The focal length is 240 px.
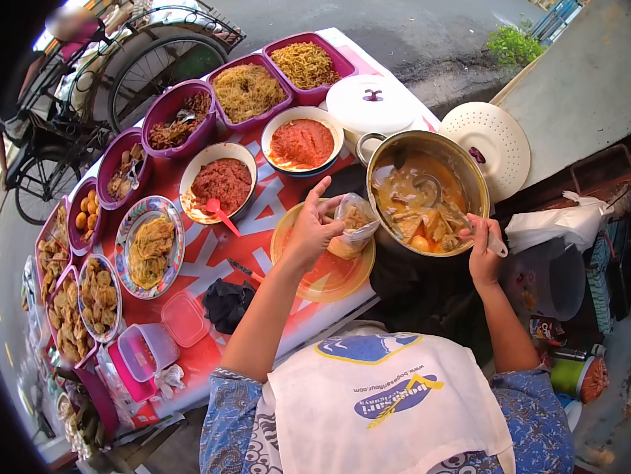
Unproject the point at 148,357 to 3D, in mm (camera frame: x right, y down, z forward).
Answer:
(-437, 289, 448)

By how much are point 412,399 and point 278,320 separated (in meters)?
0.201

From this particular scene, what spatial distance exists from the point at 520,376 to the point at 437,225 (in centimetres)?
34.1

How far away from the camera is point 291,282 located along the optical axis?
1.048ft

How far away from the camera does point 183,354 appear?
19.02 inches

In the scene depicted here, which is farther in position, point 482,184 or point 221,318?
point 221,318

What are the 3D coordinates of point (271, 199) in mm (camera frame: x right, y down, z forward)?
(-100, -84, 533)

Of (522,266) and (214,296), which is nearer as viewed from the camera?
(214,296)

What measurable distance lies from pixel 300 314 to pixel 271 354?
0.595ft

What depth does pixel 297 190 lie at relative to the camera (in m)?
0.544

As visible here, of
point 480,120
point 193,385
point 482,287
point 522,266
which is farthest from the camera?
point 522,266

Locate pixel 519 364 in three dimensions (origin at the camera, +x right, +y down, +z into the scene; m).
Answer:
(0.299, 0.193, 0.227)

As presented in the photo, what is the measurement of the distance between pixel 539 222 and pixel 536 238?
30mm

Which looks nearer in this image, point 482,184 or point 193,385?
point 482,184

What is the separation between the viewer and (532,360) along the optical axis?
0.219m

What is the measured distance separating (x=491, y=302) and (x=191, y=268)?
60.0cm

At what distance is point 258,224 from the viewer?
52.0 cm

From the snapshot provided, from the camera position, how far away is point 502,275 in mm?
729

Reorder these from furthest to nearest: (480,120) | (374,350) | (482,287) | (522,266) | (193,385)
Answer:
1. (522,266)
2. (193,385)
3. (480,120)
4. (482,287)
5. (374,350)

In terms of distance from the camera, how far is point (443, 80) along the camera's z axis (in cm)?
155.3

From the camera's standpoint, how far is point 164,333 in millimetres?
472

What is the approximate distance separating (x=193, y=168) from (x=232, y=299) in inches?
11.32

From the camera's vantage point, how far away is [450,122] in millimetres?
453
